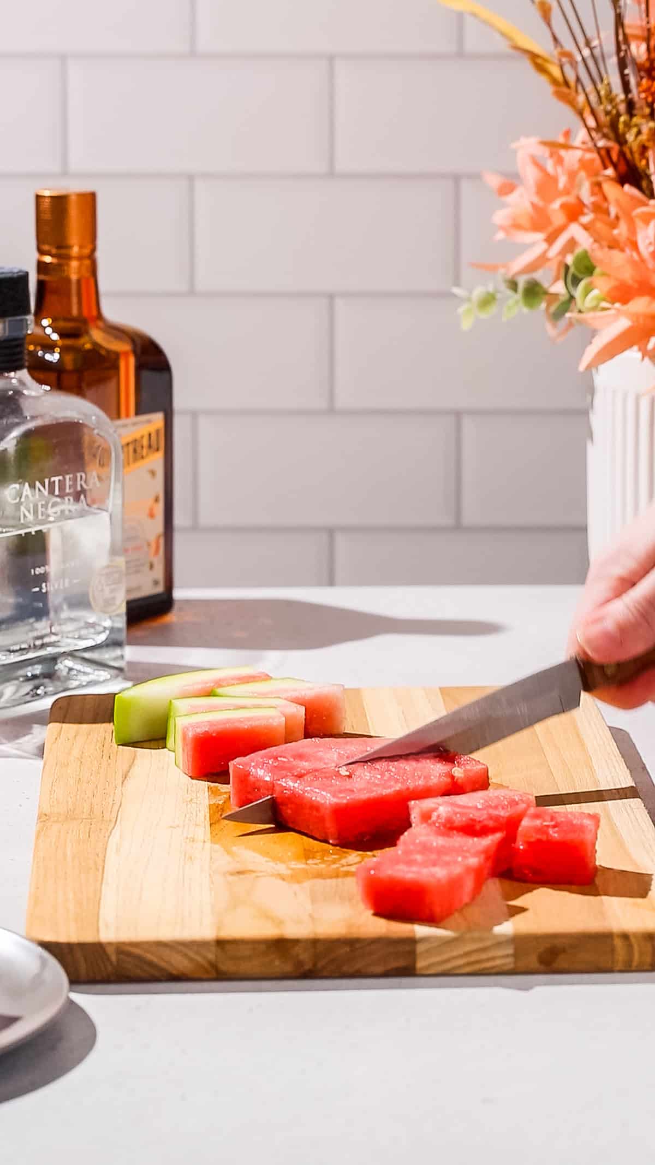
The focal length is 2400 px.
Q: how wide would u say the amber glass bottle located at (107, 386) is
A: approximately 0.08 meters
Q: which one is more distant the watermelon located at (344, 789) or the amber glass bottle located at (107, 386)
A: the amber glass bottle
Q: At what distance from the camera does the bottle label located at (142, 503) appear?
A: approximately 1.50 meters
